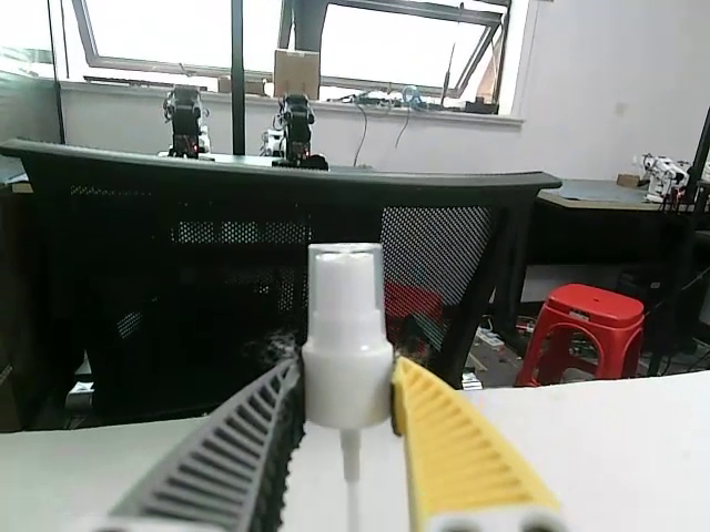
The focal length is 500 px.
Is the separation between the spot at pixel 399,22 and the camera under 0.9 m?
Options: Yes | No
No
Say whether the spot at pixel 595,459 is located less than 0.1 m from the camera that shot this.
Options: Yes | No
No
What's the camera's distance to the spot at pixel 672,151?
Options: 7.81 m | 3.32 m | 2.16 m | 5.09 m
2.16 m
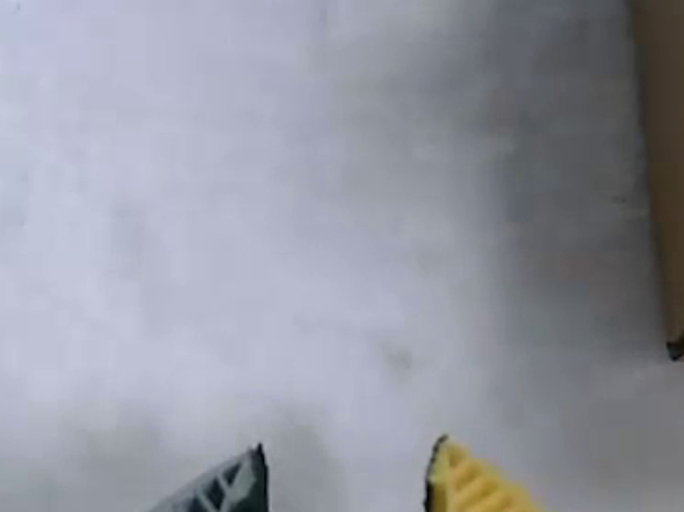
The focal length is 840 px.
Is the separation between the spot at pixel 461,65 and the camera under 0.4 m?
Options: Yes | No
Yes
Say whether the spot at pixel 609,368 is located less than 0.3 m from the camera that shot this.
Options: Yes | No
Yes
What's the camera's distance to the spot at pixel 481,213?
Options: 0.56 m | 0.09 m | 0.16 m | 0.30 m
0.16 m
